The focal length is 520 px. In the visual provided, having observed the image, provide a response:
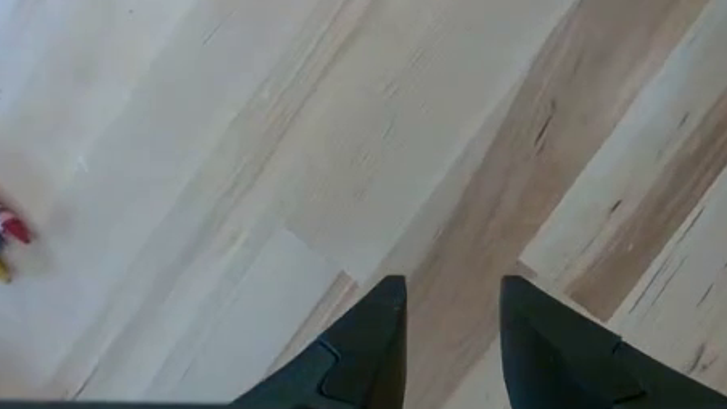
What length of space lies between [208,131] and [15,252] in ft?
0.35

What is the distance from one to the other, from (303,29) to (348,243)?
0.09 meters

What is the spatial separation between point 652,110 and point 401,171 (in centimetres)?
10.4

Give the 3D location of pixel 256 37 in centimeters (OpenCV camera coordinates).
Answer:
(-4.5, -7.2, 23.0)

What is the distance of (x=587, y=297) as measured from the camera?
0.664 ft

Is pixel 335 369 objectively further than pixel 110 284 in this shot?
No

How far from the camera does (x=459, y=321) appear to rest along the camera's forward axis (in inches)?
8.33

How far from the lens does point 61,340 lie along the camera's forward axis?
0.797 feet

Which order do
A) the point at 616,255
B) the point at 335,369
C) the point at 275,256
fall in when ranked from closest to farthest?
the point at 335,369 < the point at 616,255 < the point at 275,256

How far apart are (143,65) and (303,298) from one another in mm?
125

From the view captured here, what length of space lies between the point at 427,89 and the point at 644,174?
0.310ft

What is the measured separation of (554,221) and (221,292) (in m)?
0.14

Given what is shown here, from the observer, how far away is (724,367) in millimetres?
192

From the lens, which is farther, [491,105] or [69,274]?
[69,274]

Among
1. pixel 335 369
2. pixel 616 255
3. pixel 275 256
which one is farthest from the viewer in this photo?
pixel 275 256

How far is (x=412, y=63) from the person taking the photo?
21.7 centimetres

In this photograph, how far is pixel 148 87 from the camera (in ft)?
0.78

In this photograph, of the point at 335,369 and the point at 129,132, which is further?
the point at 129,132

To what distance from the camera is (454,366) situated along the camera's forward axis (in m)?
0.21

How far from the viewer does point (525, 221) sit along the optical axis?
208 mm

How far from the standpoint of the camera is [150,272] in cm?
23.6

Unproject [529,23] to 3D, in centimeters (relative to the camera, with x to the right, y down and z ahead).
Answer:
(6.8, -7.4, 20.9)

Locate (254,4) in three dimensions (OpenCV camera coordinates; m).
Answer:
(-0.046, -0.086, 0.230)
